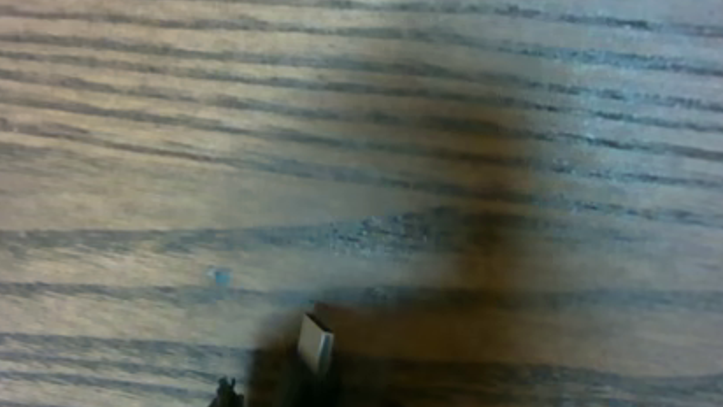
A string stretched from point <64, 360> to point <650, 209> would measure 10.7 cm.
The distance from the camera to point <613, 371> is 8.9 cm.
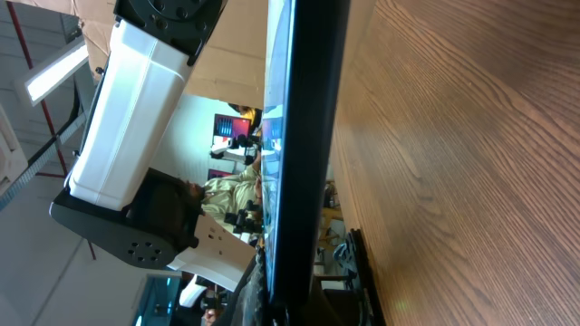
A string stretched from point <497, 249> to point <410, 291> would measure 16.1 cm.
The distance from the camera to point <547, 65> is 27.0 cm.
